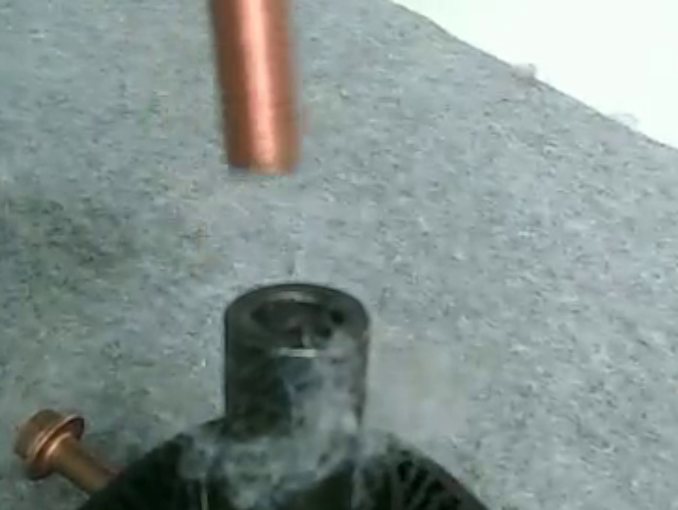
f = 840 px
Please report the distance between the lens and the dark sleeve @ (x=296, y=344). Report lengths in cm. About 10.8 cm.
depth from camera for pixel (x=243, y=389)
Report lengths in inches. 4.4 in.
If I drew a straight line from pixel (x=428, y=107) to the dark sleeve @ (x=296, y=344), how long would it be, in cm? Roughly 34.6 cm in a straight line.
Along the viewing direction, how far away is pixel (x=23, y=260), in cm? 28.7 cm from the camera.
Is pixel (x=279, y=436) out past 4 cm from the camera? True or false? True
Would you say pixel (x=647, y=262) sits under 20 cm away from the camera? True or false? False
